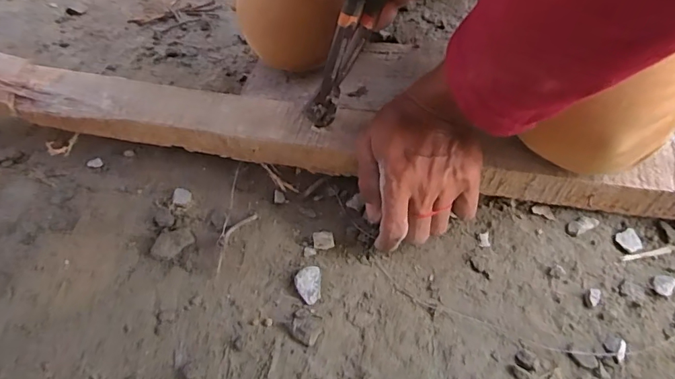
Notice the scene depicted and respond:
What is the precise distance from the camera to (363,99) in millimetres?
475

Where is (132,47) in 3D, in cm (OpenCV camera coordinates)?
(-27.1, -18.8, 61.2)

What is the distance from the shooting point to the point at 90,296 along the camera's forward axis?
40.3cm

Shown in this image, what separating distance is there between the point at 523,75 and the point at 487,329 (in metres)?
0.208

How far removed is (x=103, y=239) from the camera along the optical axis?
0.430 metres

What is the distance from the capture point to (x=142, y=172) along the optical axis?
18.72 inches

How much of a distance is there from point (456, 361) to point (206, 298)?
8.45 inches

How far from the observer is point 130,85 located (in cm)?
47.9

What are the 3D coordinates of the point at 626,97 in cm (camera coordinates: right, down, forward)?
(19.9, -6.4, 31.8)

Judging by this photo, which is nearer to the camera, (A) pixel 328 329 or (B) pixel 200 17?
(A) pixel 328 329

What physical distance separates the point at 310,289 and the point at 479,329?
0.143 meters

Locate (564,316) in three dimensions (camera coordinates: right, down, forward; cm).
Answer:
(18.6, 10.5, 37.9)

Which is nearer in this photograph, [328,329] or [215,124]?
[328,329]

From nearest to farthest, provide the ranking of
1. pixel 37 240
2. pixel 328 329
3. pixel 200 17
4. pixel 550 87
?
pixel 550 87, pixel 328 329, pixel 37 240, pixel 200 17

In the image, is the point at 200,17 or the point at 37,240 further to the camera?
the point at 200,17

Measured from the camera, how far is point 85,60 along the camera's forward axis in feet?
1.966

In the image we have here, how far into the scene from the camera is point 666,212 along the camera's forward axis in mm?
404

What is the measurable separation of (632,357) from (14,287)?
0.520 metres

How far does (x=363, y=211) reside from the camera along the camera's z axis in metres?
0.441

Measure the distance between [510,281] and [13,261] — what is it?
17.63 inches

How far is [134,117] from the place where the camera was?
1.482 feet

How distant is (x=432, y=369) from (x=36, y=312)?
0.336 meters

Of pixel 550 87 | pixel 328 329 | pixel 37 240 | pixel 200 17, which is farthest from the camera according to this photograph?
pixel 200 17
